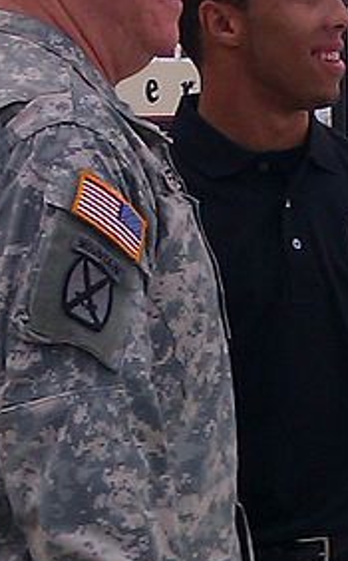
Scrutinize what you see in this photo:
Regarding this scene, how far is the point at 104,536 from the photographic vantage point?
1.50 meters

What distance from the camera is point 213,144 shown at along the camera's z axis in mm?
2199

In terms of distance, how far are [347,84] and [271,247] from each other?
6.51m

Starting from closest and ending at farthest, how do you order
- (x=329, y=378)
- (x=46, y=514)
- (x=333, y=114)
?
(x=46, y=514) → (x=329, y=378) → (x=333, y=114)

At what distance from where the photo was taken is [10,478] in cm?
152

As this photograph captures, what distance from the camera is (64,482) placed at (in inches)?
58.9

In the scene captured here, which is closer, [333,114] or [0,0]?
[0,0]

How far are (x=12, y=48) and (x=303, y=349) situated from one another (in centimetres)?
64

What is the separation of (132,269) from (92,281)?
0.17 feet

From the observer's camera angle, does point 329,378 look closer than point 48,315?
No

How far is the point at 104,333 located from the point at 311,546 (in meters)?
0.69

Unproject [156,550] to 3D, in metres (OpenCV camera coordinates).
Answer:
(-0.02, 0.26, 1.53)

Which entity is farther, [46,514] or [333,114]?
[333,114]

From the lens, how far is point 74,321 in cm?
152

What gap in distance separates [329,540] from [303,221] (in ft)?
1.38

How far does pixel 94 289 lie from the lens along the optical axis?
5.04 ft

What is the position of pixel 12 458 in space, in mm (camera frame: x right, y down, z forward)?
(-152, 167, 1519)

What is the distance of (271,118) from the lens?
7.20ft

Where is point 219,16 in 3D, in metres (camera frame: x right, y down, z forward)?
(0.06, -0.35, 2.17)

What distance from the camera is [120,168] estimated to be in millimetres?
1601

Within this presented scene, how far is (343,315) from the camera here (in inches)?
83.5

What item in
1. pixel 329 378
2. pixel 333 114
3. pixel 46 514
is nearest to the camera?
pixel 46 514

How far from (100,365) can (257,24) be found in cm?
77
